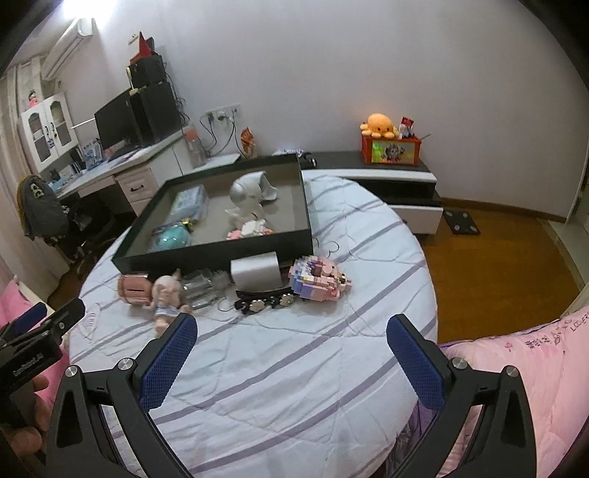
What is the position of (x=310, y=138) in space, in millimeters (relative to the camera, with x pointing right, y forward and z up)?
(123, 1287, 711)

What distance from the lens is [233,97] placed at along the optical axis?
3.728 feet

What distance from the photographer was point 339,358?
0.585 feet

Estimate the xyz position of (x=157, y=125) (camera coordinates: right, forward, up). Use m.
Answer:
(-0.780, 1.008, 0.741)

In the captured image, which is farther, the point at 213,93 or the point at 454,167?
the point at 454,167

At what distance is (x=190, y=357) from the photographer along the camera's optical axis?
19.4cm

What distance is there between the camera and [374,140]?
1034 millimetres

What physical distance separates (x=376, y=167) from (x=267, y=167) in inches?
35.59

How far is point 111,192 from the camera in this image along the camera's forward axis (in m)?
1.74

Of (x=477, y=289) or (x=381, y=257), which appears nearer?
(x=381, y=257)

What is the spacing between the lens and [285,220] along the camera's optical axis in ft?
1.09

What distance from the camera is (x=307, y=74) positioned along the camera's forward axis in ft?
3.27

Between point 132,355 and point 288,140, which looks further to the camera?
point 288,140

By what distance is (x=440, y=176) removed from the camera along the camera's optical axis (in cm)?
128.5

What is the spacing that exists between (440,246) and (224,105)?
158.3 cm

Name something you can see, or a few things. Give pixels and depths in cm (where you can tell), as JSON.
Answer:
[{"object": "black hair clip", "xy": [263, 302], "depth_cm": 22.6}, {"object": "baby doll", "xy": [168, 298], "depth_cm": 21.5}, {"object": "rose-gold can", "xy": [134, 289], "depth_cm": 22.6}, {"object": "clear bottle", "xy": [201, 289]}, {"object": "white box", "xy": [256, 272], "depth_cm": 22.7}, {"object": "low cabinet", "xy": [398, 180], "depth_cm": 100.6}]

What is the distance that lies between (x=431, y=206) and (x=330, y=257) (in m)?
1.08

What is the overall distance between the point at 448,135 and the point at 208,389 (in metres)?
1.68
